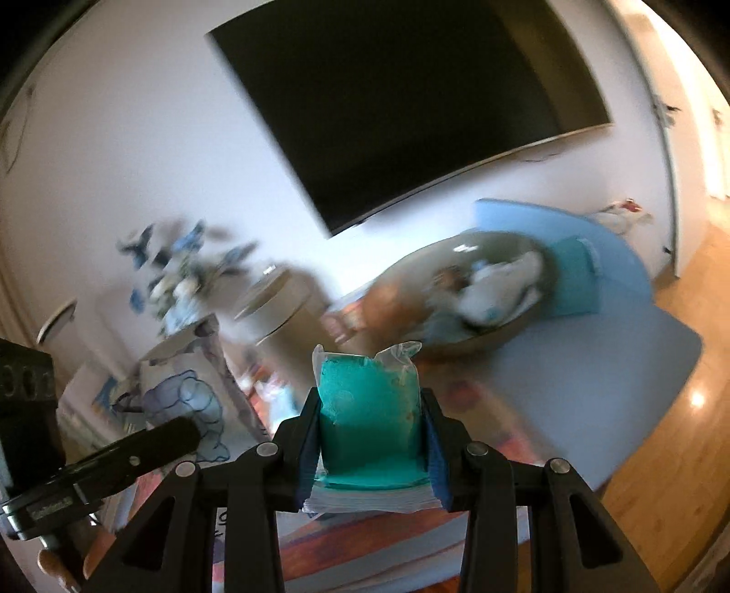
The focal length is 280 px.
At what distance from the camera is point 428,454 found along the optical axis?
0.088 meters

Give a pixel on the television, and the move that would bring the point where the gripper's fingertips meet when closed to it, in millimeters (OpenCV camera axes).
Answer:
(411, 101), offset (80, -452, 271)

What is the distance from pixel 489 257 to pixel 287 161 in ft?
1.244

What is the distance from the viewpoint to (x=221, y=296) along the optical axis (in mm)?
601

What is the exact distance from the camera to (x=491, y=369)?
11.52 inches

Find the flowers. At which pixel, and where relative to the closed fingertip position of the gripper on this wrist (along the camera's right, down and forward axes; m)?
(183, 269), offset (-0.403, -0.154, 0.382)

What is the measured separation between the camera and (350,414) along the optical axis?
9.2 centimetres

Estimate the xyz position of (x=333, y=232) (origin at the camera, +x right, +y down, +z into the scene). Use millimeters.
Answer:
(-63, -169, 500)

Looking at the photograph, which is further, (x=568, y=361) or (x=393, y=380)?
(x=568, y=361)

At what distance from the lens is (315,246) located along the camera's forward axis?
0.600m

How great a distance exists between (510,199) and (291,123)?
562mm

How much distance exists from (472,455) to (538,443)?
0.190m

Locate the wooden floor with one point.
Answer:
(697, 398)

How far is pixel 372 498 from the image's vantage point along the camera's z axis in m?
0.094

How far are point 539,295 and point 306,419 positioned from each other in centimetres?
30.3

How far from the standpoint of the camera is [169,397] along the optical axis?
0.357 ft

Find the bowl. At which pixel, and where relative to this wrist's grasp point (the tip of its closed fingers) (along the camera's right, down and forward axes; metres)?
(479,338), offset (0.120, -0.021, 0.160)

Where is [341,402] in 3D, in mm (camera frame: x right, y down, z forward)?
(-9, 27, 93)

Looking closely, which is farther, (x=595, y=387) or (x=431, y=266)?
(x=431, y=266)

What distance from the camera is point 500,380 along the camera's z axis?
0.276 meters

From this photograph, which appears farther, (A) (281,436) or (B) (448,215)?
(B) (448,215)

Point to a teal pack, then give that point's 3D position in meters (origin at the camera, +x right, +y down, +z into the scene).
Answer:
(370, 411), at (0.001, 0.030, 0.093)
